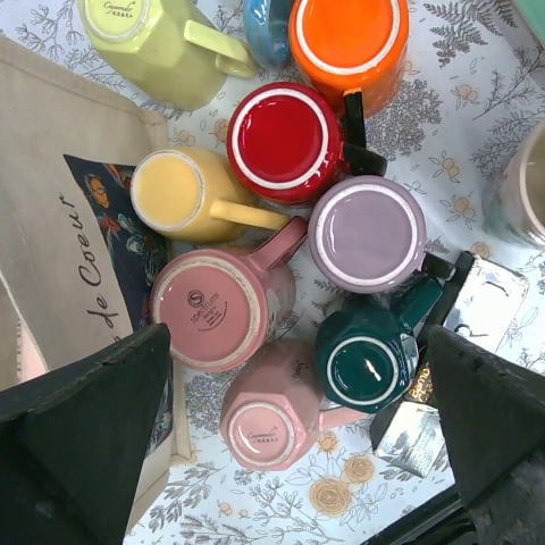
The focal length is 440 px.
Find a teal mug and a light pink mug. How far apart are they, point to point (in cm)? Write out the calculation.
Teal mug: pixel (366, 351), depth ≈ 28.8 cm
Light pink mug: pixel (223, 300), depth ≈ 30.0 cm
Offset in the image plane ≈ 10.0 cm
Depth offset = 30.0 - 28.8 = 1.2 cm
Distance = √(offset in the image plane² + depth offset²) = √(10.0² + 1.2²) = 10.1 cm
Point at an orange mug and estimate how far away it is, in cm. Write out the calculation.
Location: (349, 44)
Opposite edges: (295, 58), (404, 58)
Size in pixels = 404 - 295 = 109 px
Physical size ≈ 7.5 cm
Distance = focal length × physical size / size in pixels = 440 × 7.5 / 109 = 30.3 cm
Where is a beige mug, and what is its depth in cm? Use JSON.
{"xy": [187, 195], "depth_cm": 30.8}
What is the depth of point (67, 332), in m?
0.205
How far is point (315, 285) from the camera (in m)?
0.404
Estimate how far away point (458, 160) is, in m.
0.375
